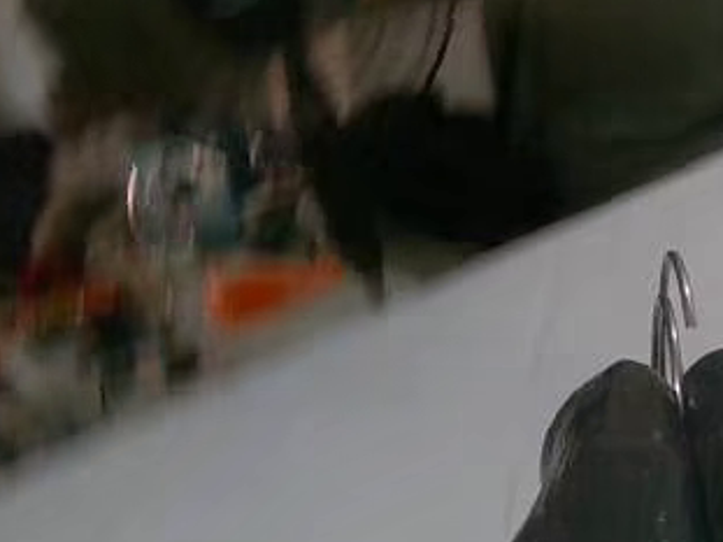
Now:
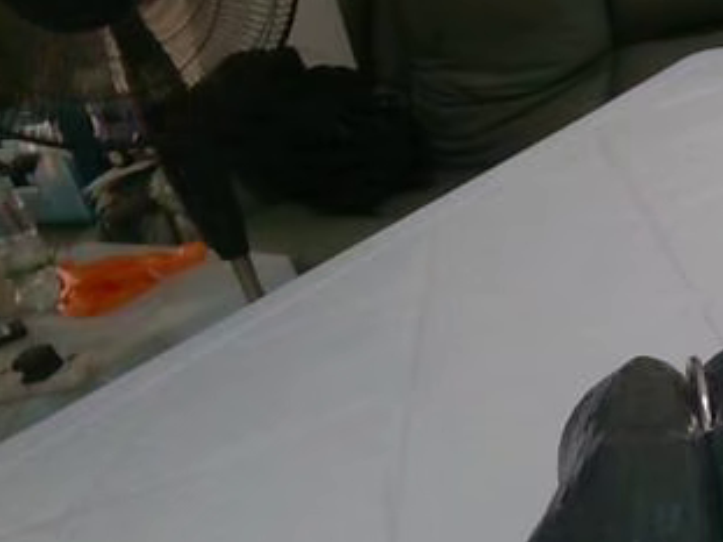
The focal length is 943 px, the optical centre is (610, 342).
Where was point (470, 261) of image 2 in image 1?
[597, 282]
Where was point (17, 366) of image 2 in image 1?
[162, 356]
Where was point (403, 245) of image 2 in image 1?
[533, 264]
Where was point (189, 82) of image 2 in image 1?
[343, 109]
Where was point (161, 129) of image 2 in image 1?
[313, 151]
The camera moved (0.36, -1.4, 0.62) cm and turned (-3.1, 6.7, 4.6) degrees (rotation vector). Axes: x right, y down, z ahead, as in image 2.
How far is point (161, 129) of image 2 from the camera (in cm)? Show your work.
Same point in image 1: (313, 151)
Lens distortion: small
Corrected for the turn = (313, 151) rotated by (3.1, -6.7, -4.6) degrees = (164, 118)
Parallax in y = 118 - 129 = -11 px
Pixels from centre = 118 - 342 = -224 px
Depth = (focal length * move down - pixels from centre * move ahead) / parallax = (943 * (-1.4) - (-224) * 0.62) / (-11) = (-1320.2 - (-138.88)) / (-11) = -1181.32 / (-11) = 107.4 cm
